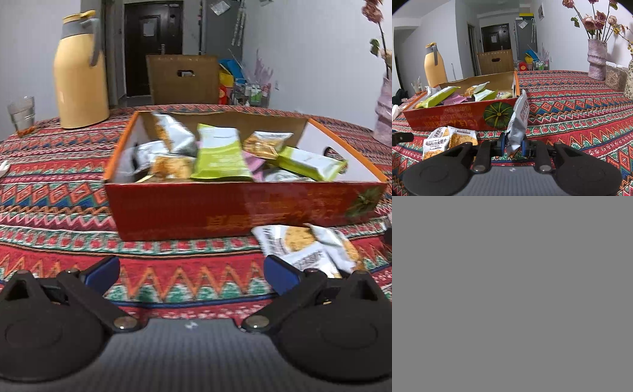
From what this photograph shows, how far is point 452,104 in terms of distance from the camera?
0.187m

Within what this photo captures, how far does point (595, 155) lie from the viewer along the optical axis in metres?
0.134

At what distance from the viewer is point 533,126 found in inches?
8.86

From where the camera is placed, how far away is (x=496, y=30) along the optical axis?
3.869 metres

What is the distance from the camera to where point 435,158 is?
0.181 ft

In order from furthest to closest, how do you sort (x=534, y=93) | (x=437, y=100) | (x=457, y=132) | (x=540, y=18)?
(x=540, y=18)
(x=534, y=93)
(x=437, y=100)
(x=457, y=132)

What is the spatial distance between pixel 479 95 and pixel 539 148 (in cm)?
20.2

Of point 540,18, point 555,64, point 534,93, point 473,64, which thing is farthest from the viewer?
point 473,64

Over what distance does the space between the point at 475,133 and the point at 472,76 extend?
350.6 cm

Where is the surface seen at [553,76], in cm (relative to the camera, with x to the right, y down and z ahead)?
(21.8, -17.3, 55.7)

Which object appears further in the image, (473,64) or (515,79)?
(473,64)

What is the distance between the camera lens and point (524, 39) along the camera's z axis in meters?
2.586

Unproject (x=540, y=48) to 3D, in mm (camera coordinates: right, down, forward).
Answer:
(654, -1431, 2301)

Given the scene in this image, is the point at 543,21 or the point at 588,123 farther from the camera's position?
the point at 543,21

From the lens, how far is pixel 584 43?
27.90 inches

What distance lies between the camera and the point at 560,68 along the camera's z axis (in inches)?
55.00

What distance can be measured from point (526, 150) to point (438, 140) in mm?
169

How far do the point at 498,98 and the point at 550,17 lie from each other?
1.819 metres

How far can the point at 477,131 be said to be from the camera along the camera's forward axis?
0.739 feet

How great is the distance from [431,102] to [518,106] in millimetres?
221

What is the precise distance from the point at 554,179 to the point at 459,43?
3.154 metres

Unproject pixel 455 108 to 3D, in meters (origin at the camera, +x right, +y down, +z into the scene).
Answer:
(-0.109, -0.001, 0.191)

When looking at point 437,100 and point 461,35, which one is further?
point 461,35
